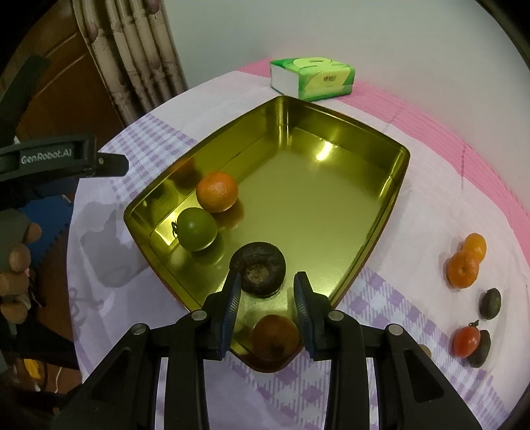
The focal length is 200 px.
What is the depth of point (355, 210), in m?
0.185
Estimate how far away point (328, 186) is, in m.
0.201
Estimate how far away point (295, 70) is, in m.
0.251
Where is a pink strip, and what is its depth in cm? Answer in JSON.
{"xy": [368, 99], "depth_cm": 30.8}
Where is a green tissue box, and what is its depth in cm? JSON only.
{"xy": [308, 78], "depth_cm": 25.5}
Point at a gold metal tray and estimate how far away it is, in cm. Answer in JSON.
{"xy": [319, 178], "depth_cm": 20.7}
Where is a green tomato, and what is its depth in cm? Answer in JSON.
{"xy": [195, 224], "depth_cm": 15.5}
